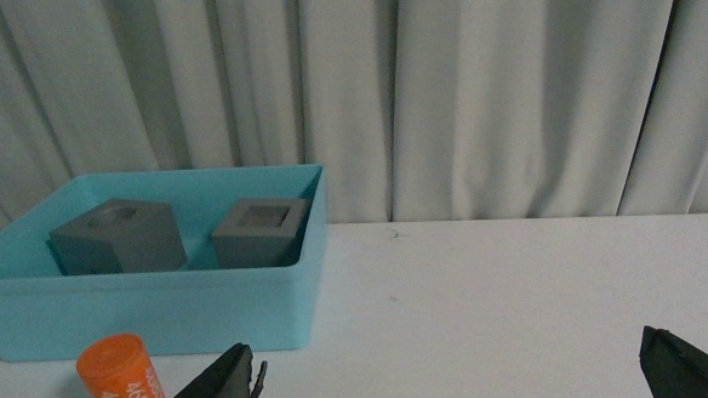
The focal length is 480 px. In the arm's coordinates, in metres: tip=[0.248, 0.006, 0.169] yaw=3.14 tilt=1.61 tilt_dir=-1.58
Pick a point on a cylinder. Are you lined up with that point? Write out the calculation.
Cylinder: pixel (119, 387)
Spot straight below the gripper: below the picture
Gap right in the picture ~ -0.212 m
Gap up in the picture ~ 0.184 m
Picture right, in the arm's axes = (cos(yaw), sin(yaw)) = (cos(3.14), sin(3.14)) = (-1.000, 0.002)
Picture up, in the arm's axes = (-sin(yaw), cos(yaw)) = (-0.002, -1.000)
Move = gap right * picture right + gap up * picture up = -0.212 * (-1.000, 0.002) + 0.184 * (-0.002, -1.000) = (0.212, -0.184) m
Target = tip + move = (0.248, 0.006) + (0.212, -0.184) = (0.460, -0.178) m
Distance to move = sqrt(0.212**2 + (-0.184)**2) = 0.281 m
Lined up (within 0.02 m)? 0.281 >= 0.02, so no
